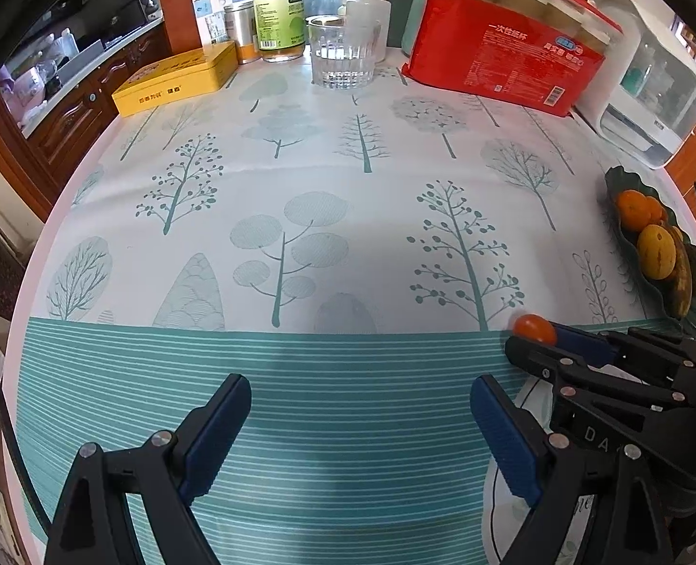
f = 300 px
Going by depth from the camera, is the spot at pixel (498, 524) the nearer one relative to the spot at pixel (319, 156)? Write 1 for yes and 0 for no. 1
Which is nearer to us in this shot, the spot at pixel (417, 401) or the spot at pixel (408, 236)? the spot at pixel (417, 401)
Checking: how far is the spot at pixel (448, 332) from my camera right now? about 16.9 cm
